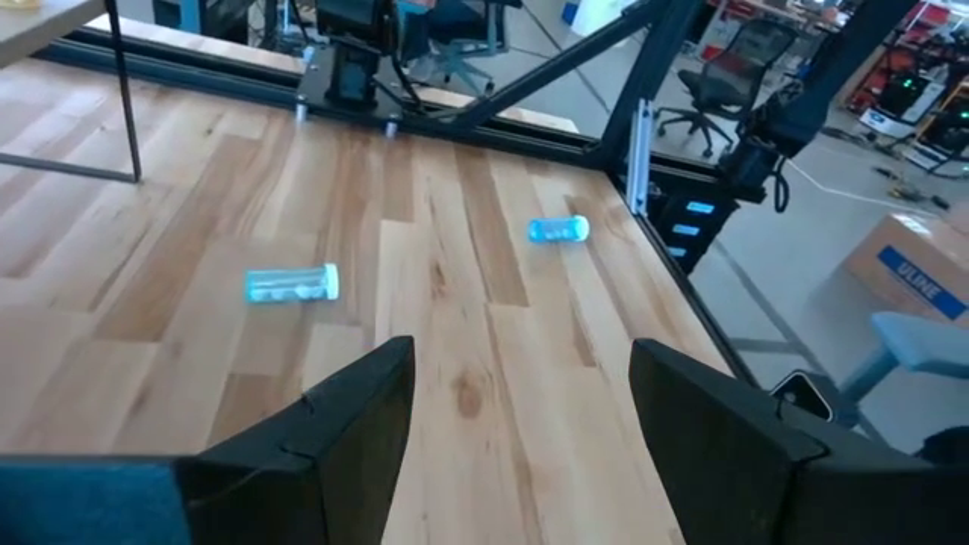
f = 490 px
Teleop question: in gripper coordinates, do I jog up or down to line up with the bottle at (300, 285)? down
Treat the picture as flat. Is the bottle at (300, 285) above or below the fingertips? above
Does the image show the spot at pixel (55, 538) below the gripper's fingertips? yes
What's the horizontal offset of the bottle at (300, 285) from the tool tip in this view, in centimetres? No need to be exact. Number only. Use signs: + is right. -15
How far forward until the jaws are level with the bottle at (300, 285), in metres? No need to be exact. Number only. 0.24
